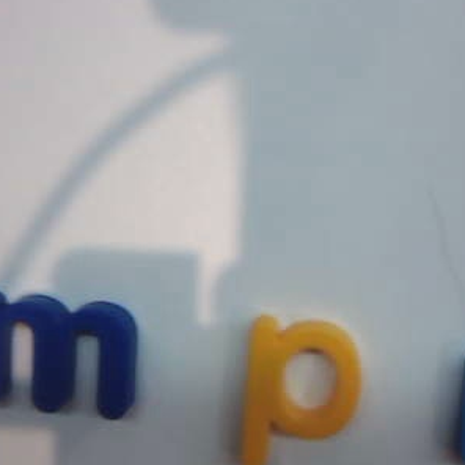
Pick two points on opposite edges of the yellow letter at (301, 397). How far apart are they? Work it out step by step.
Actual size ≈ 2.2 cm
Endpoints: (247, 393), (356, 402)
Size in the image = √((356 - 247)² + (402 - 393)²) = 109 px
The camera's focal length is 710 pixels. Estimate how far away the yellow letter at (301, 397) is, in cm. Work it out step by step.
Distance = focal length · actual size / size in the image = 710 · 2.2 / 109 = 14.3 cm
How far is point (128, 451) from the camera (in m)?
0.15
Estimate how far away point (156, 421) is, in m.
0.15
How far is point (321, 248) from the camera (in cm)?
14.0
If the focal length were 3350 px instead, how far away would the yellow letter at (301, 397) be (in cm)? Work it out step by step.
Distance = focal length · actual size / size in the image = 3350 · 2.2 / 109 = 67.6 cm
